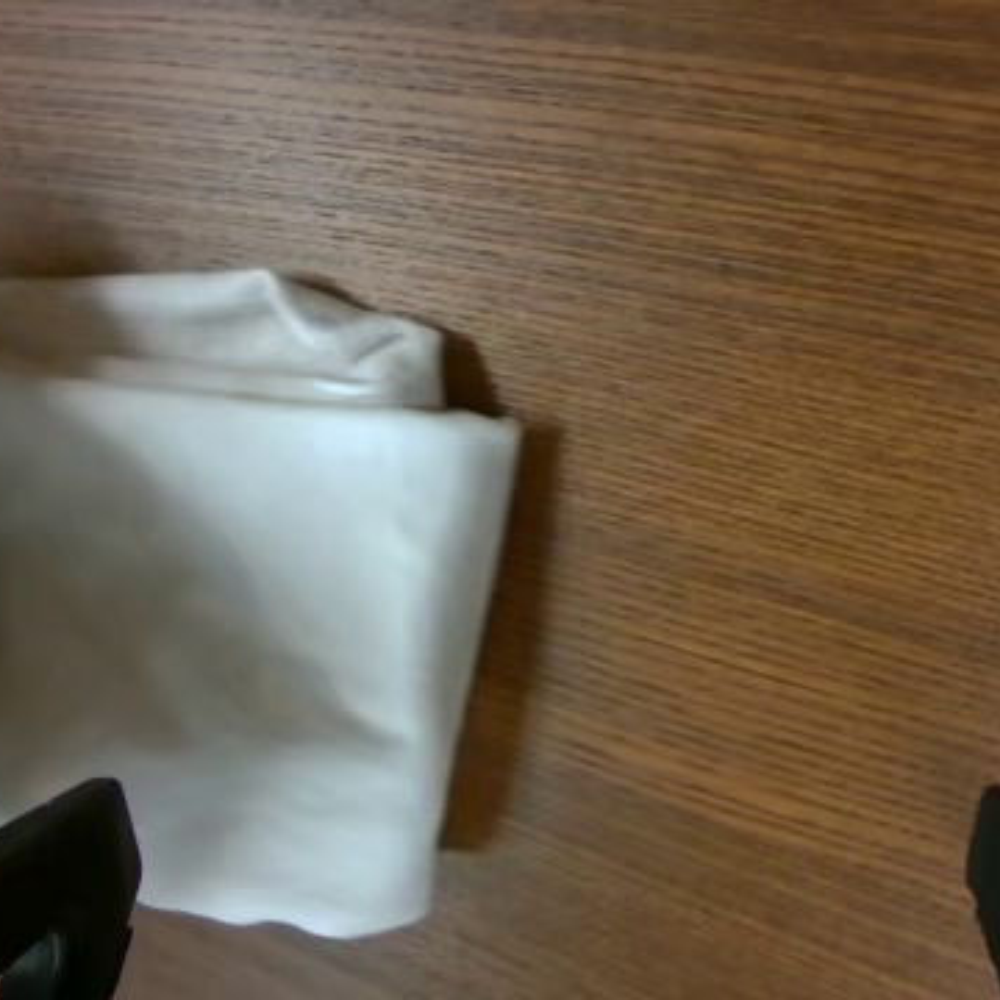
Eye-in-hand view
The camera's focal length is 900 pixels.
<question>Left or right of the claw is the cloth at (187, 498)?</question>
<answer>Hmm, left.</answer>
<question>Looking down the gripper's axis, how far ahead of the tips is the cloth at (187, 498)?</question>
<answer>I'd say 4.6 in.</answer>
